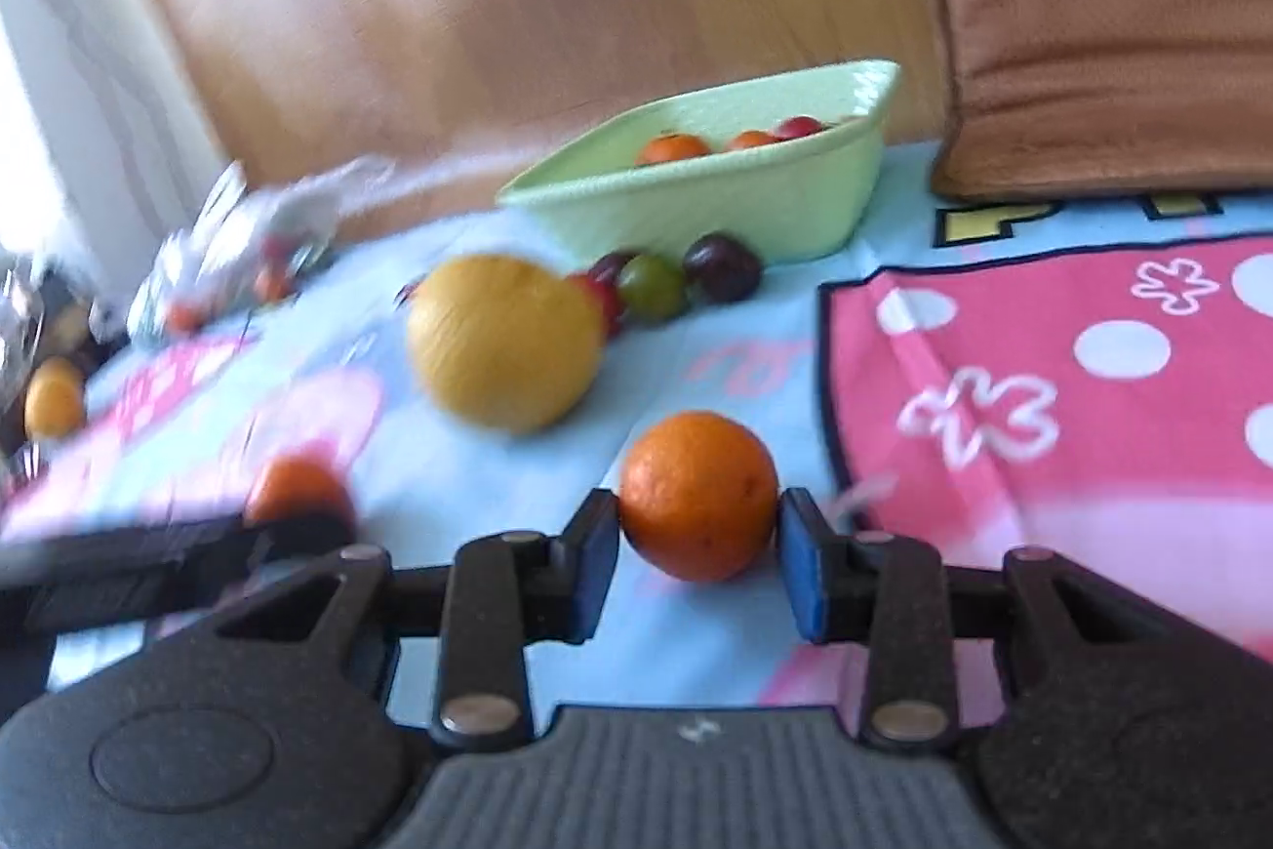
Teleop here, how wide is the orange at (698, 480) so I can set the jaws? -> 30 mm.
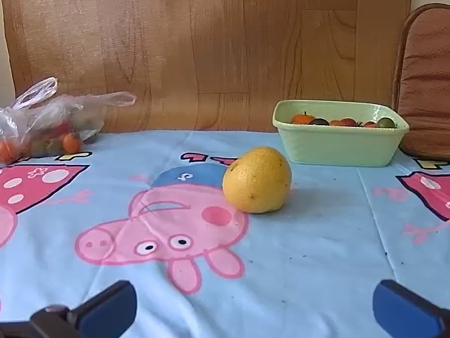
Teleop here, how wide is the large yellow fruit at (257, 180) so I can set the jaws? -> 62 mm.
